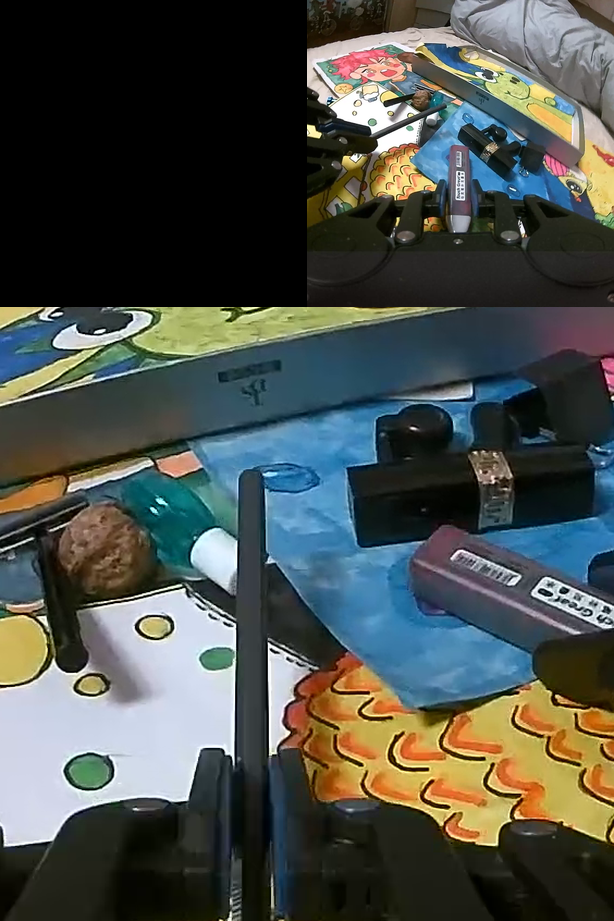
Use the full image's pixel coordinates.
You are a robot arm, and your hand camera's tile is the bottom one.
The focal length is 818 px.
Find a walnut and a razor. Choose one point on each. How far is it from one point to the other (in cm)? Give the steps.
Walnut: at (109, 562), depth ≈ 24.2 cm
Razor: at (49, 577), depth ≈ 23.8 cm
Offset across the image ≈ 1.8 cm
Depth offset = 24.2 - 23.8 = 0.4 cm
Distance = √(offset across the image² + depth offset²) = √(1.8² + 0.4²) = 1.8 cm
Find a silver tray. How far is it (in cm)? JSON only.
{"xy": [243, 387], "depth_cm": 30.5}
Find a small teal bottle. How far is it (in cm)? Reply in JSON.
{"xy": [183, 528], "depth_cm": 25.9}
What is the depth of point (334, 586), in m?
0.243
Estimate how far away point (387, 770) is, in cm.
18.8
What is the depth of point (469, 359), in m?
0.315
